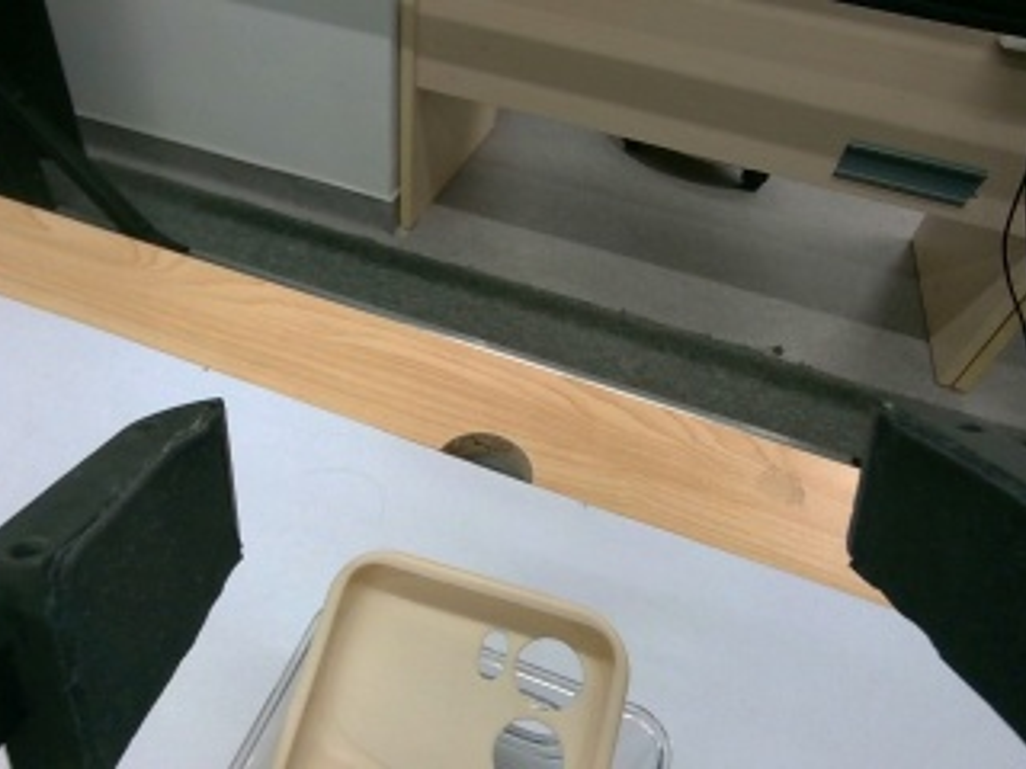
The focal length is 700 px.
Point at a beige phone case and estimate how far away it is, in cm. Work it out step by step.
Position in the image: (399, 709)
Edges: (309, 661), (626, 661)
Apparent size = 626 − 309 = 317 px
Actual size ≈ 8.1 cm
Depth = focal length × actual size / apparent size = 700 × 8.1 / 317 = 17.9 cm
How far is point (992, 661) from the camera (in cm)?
7.4
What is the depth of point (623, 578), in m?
0.289
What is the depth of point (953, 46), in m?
0.997
